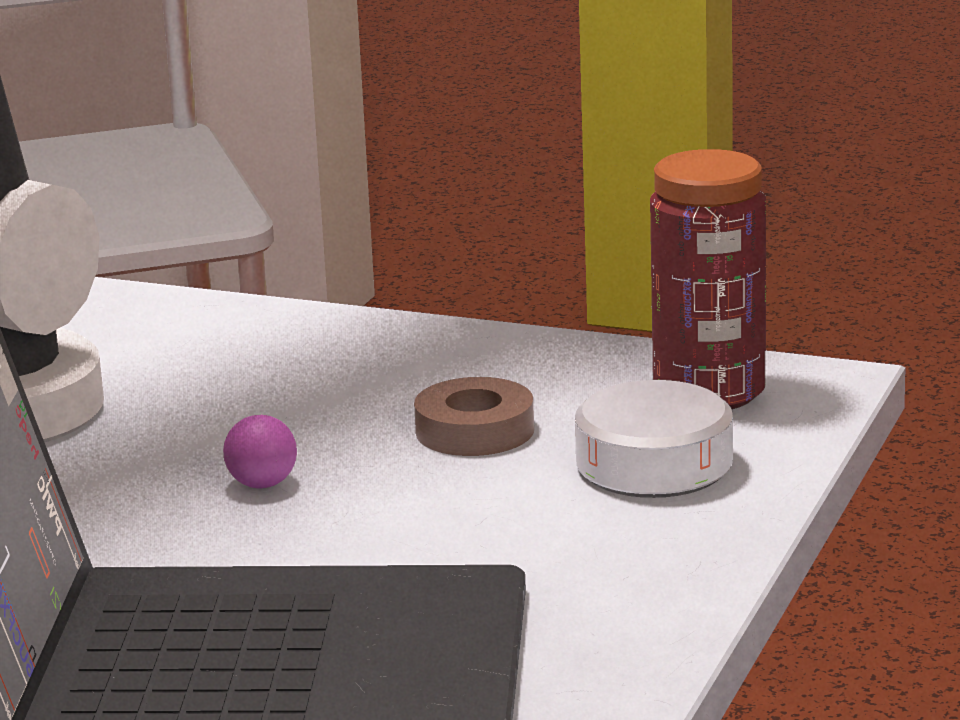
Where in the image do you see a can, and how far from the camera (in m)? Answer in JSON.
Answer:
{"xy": [654, 438], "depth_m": 1.358}

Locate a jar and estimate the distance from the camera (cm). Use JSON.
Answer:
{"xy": [709, 273], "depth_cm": 143.2}

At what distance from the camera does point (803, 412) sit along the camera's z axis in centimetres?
146.6

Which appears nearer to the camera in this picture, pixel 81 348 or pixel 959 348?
pixel 81 348

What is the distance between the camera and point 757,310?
145.5 centimetres

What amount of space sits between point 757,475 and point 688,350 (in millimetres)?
97

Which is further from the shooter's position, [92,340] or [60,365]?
[92,340]

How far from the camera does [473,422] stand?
1424 millimetres

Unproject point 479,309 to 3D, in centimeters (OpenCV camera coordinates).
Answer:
(-0.1, -7.3, 372.6)

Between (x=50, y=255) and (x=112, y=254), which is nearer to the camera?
(x=50, y=255)

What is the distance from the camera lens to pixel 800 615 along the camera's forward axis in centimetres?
284.3

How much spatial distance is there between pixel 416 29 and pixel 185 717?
4.066 m

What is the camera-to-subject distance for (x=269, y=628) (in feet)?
4.027

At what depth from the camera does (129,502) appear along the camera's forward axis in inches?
54.80

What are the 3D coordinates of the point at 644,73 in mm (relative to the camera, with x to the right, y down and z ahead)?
(221, -385, 3473)

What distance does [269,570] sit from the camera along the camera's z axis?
1.285 m

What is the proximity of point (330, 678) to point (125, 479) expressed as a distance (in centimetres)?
27.9

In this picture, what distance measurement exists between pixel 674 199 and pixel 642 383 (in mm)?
103

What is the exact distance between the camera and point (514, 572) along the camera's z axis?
127.3 cm
